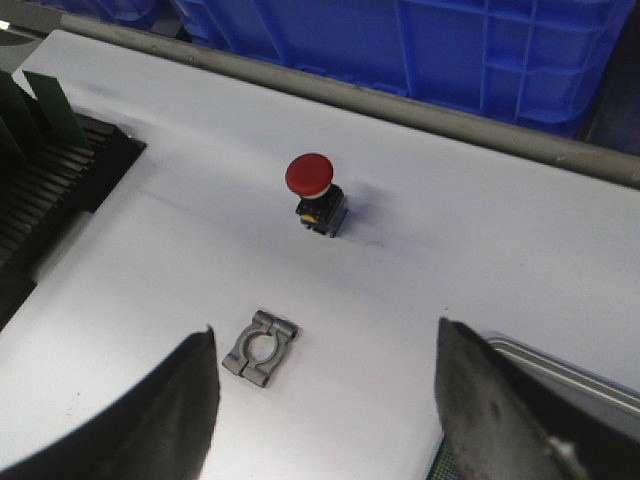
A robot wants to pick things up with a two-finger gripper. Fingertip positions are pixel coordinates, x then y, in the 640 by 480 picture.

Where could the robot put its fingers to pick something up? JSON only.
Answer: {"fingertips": [[231, 332], [295, 366]]}

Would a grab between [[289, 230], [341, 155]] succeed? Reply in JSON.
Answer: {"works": true}

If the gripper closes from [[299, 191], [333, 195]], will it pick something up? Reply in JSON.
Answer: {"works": false, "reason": "too_narrow"}

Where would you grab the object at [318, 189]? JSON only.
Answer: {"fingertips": [[283, 208], [350, 179]]}

